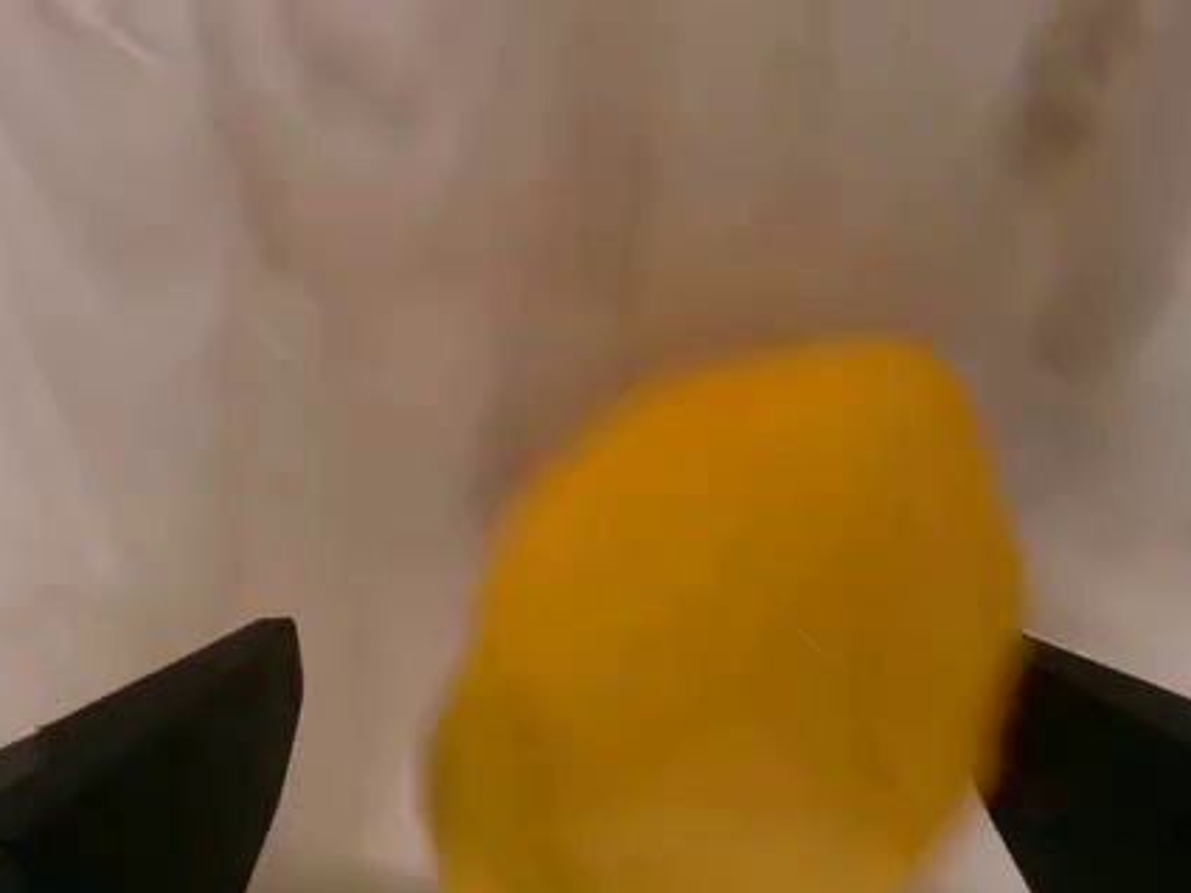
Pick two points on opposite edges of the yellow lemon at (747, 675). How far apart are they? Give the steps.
Real size ≈ 5.4 cm
Endpoints: (456, 675), (1018, 675)
Size in the image = 1018 − 456 = 562 px
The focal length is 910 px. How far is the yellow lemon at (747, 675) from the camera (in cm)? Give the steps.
Distance from the camera = focal length × real size ÷ size in the image = 910 × 5.4 ÷ 562 = 8.7 cm
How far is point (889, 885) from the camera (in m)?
0.083
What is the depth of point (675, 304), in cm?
10.5
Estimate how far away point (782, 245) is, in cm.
10.1
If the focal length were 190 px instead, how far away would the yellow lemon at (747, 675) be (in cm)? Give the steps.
Distance from the camera = focal length × real size ÷ size in the image = 190 × 5.4 ÷ 562 = 1.8 cm
